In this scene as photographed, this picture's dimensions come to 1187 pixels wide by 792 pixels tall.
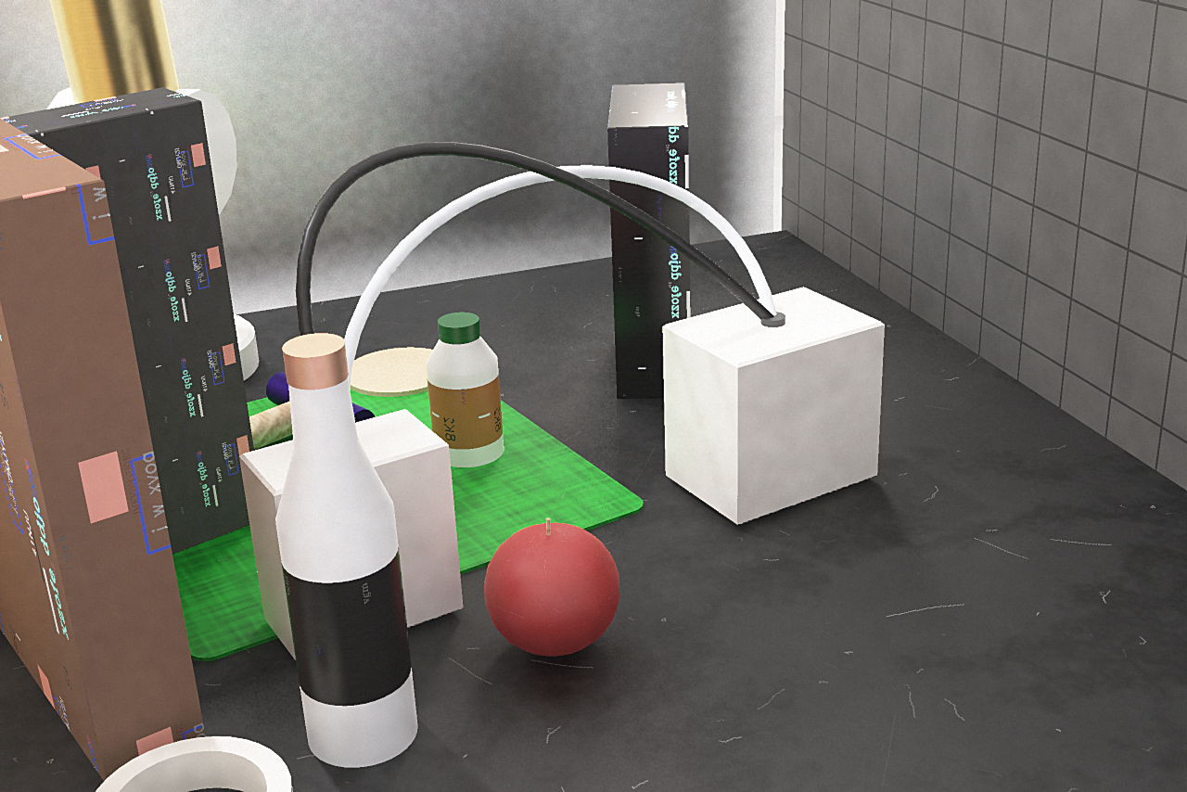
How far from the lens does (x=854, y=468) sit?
3.395 ft

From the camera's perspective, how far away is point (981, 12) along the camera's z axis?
115.5 centimetres

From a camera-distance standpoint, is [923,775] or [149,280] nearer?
[923,775]

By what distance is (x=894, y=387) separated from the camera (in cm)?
119.3

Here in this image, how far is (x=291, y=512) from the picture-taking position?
2.401ft

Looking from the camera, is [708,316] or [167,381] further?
[708,316]

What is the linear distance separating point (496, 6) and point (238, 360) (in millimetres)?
602

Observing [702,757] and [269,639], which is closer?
[702,757]

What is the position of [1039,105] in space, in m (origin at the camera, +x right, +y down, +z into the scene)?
(0.334, -0.218, 1.106)

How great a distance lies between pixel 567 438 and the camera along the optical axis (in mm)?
1132

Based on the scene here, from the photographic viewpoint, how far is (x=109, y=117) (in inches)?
34.39

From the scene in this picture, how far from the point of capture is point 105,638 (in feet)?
2.45

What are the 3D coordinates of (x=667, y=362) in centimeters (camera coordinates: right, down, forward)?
(5.1, -2.3, 102.0)

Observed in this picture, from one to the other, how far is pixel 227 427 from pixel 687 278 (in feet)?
1.22

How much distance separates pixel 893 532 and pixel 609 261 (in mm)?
585

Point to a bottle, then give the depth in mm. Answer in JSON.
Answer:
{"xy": [465, 392], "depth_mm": 1063}

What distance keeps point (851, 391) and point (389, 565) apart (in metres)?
0.39

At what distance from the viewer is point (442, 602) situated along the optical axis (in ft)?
2.96
